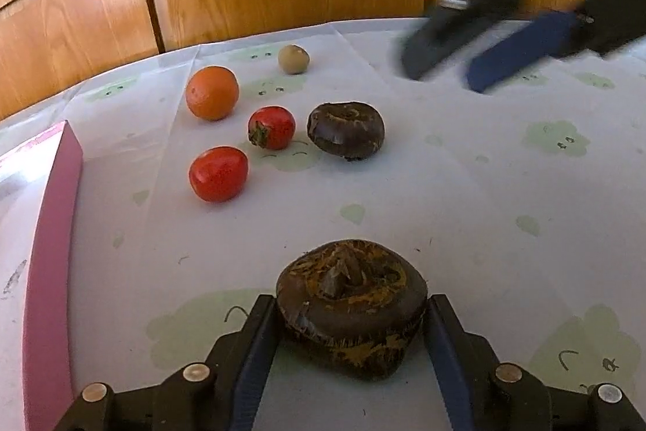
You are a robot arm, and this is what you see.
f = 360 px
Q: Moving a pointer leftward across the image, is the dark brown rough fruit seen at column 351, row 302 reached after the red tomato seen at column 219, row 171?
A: no
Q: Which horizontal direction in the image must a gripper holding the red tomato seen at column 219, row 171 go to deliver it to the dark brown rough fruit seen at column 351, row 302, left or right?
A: right
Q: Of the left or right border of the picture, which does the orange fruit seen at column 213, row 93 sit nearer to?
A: left
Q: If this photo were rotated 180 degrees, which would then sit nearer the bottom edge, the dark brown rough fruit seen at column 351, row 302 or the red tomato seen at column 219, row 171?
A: the red tomato
